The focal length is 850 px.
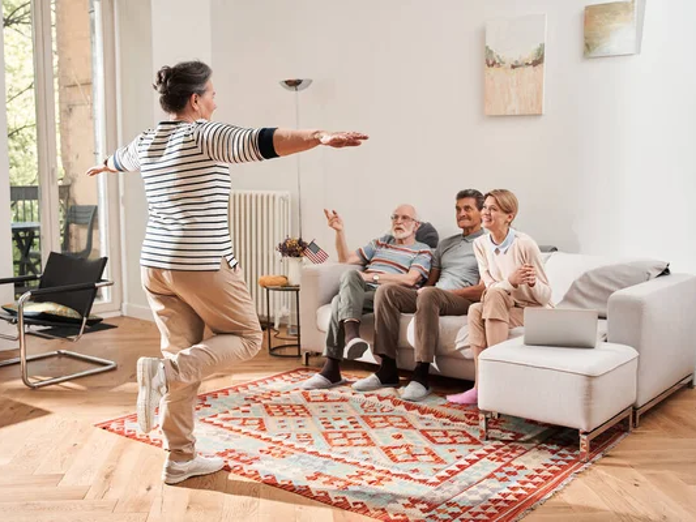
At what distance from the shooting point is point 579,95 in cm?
465

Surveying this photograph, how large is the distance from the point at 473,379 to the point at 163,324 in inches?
69.0

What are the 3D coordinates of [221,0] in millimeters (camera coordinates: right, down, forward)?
(-926, -1904, 6202)

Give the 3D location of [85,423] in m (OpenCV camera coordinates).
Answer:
(-1.21, 0.75, 3.90)

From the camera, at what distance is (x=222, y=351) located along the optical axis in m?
2.99

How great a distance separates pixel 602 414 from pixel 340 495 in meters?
1.14

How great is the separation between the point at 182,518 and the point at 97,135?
14.4 ft

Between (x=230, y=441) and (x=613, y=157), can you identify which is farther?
(x=613, y=157)

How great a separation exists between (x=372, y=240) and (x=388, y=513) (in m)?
2.48

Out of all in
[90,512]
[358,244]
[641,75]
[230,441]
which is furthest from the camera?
[358,244]

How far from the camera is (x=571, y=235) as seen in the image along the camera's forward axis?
4761 millimetres

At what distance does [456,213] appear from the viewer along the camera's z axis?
4906 millimetres

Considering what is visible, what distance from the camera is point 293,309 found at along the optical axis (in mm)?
5873

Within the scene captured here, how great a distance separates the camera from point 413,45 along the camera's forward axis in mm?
5284

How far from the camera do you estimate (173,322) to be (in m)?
3.07

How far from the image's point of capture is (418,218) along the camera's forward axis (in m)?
5.33

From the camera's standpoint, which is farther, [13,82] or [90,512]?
[13,82]

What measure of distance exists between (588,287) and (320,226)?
214 cm

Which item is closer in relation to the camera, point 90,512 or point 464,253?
point 90,512

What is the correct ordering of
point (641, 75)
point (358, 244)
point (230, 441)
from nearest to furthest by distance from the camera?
point (230, 441) < point (641, 75) < point (358, 244)

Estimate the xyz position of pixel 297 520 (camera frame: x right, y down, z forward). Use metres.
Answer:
(-0.17, 0.86, 2.81)

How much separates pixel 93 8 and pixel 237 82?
1.35 m

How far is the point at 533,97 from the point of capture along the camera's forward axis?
4.79 metres
